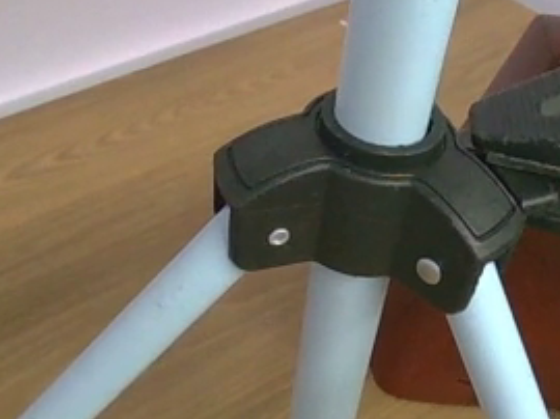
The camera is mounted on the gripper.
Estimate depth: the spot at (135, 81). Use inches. 24.5 in
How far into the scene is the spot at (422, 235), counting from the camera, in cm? 16.0 cm
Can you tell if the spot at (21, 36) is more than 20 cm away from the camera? yes
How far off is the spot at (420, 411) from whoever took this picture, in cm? 41.9 cm
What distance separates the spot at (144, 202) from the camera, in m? 0.524 m
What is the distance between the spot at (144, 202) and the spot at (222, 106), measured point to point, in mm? 118 mm
